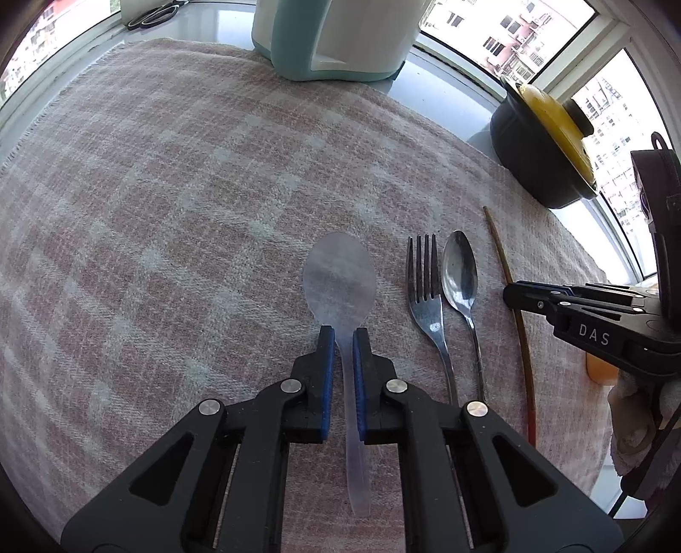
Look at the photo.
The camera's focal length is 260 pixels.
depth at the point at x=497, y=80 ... 31.6 centimeters
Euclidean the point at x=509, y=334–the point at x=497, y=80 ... 44.4 centimeters
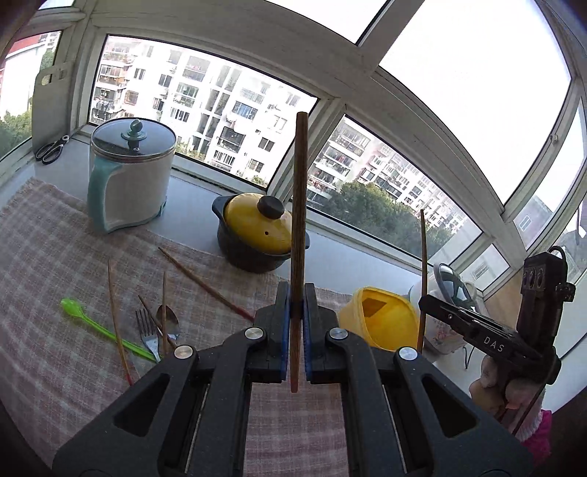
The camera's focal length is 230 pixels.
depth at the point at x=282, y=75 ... 39.4 centimeters
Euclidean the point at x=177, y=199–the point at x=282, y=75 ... 35.5 centimeters
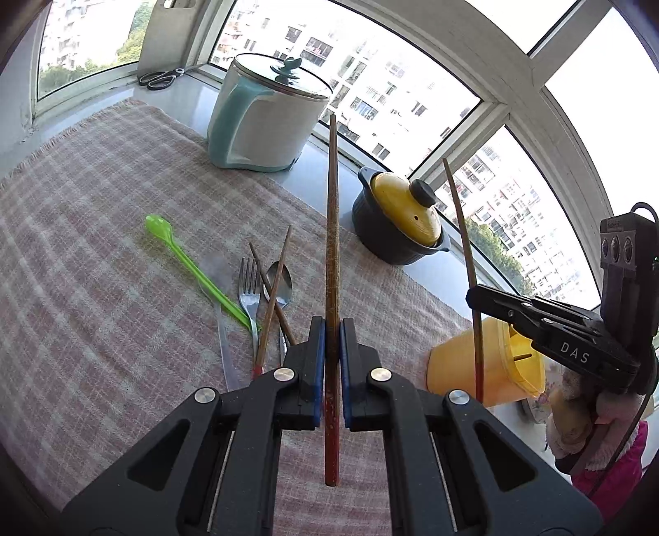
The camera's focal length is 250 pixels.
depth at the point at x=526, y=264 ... 59.8 centimeters
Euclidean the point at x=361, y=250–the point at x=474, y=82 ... 40.3 centimeters
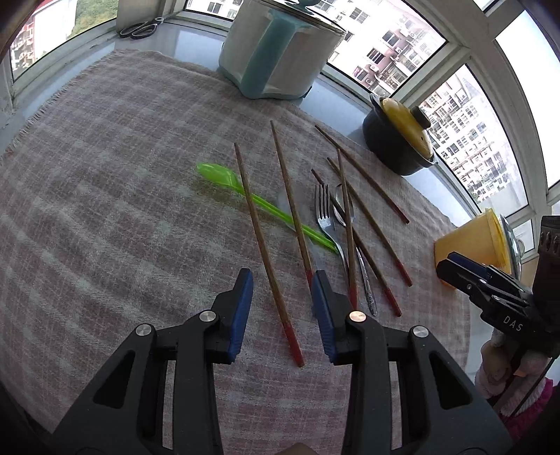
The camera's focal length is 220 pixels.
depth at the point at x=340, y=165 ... 29.1 centimeters
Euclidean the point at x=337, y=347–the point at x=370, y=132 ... 38.0 centimeters
